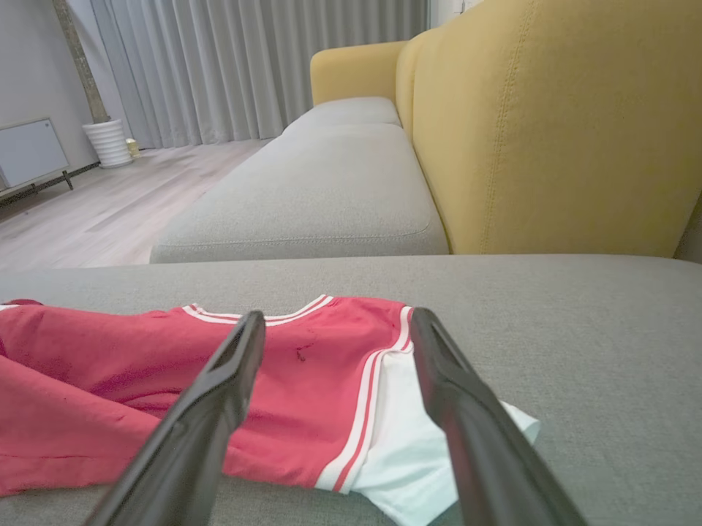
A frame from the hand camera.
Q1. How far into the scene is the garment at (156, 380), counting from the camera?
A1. 22.7 cm

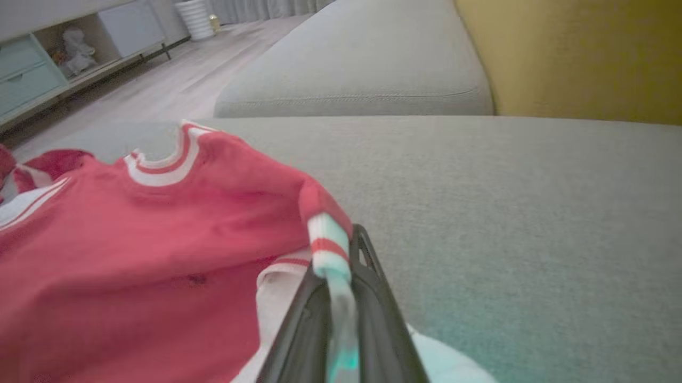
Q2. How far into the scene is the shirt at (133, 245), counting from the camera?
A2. 16.0 cm

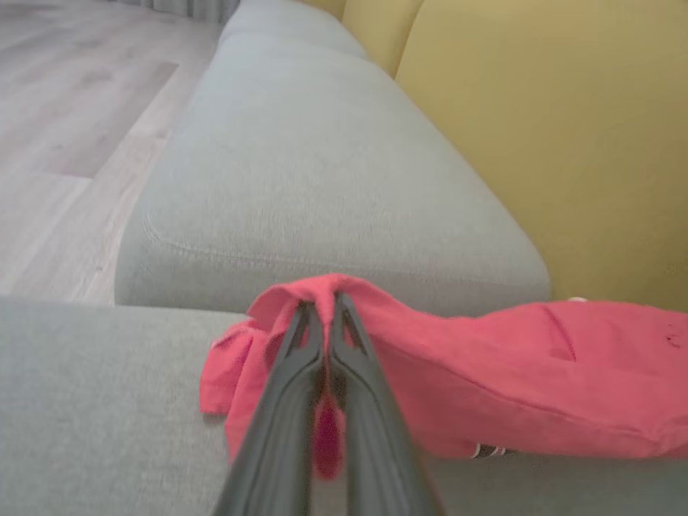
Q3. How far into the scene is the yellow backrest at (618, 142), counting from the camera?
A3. 48.1 cm

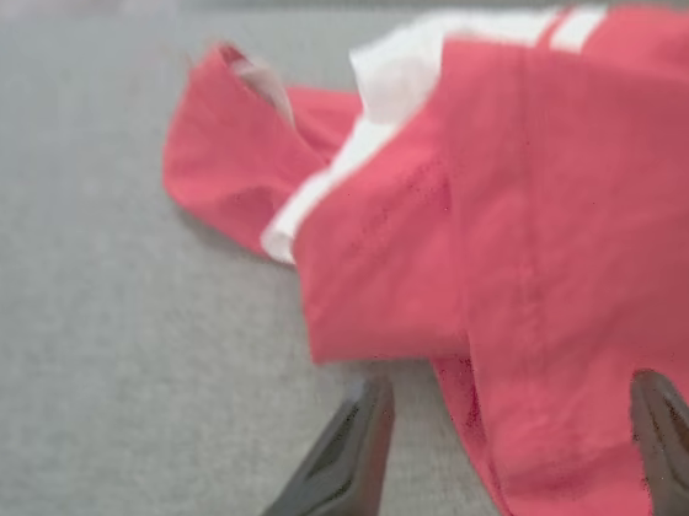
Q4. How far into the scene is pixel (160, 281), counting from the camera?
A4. 19.6 cm

